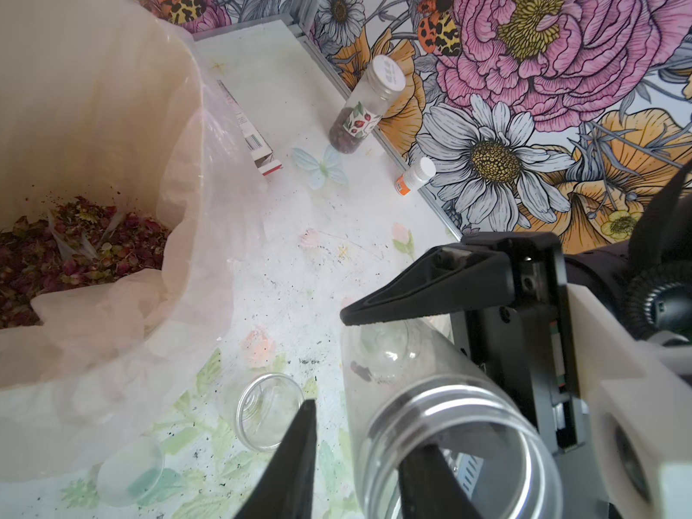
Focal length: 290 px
From where this photo was taken, how far away is pixel (555, 51)? Report lengths in inches. Round it. Don't use digits. -> Seventeen inches
I'm trying to figure out if pixel (230, 222) or pixel (271, 19) is closer to the camera. Which? -> Pixel (230, 222)
What is the distance between the camera and pixel (206, 148)? Report lengths in inches. Round it. Don't use digits. -> Seven inches
Tell me which of pixel (110, 388) and pixel (107, 228) is more distant from the lens. -> Pixel (107, 228)
Work out how far pixel (216, 395) is from the camera's viewpoint. Report lengths in inches. Round it. Don't use digits. -> Fifteen inches
What's the straight distance from pixel (271, 19) over to pixel (216, 395)? Report lengths in inches. Round it. Don't use digits. -> Twenty-seven inches
